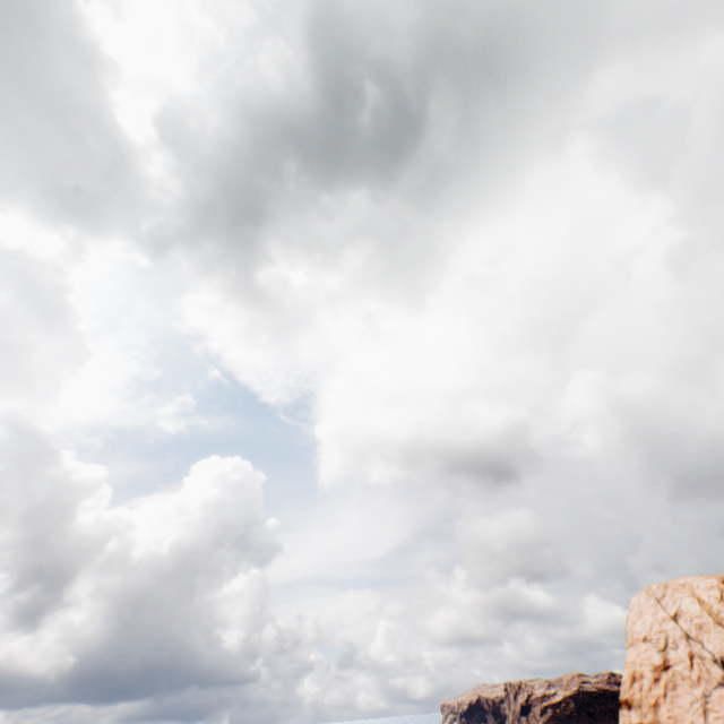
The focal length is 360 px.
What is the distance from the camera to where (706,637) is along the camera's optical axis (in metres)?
62.3

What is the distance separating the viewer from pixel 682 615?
2657 inches

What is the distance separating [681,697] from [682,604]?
14.6m

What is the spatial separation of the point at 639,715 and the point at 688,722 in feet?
24.9

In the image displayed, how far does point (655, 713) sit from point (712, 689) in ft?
34.9

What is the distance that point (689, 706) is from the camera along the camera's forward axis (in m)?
59.8

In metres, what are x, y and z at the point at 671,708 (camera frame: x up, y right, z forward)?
(-58.85, 52.51, 61.44)

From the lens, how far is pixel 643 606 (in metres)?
74.5

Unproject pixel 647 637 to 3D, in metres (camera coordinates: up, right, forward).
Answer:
(-53.69, 55.68, 70.56)

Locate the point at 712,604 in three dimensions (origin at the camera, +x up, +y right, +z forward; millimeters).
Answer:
(-41832, 60359, 62406)

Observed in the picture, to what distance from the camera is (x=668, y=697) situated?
62.7 m

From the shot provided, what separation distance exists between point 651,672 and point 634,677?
125 inches

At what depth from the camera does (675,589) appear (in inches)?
2808

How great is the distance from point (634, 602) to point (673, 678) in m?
14.2

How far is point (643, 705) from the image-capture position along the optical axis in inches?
2544

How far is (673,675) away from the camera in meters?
63.9

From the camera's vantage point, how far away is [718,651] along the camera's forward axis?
59.9m
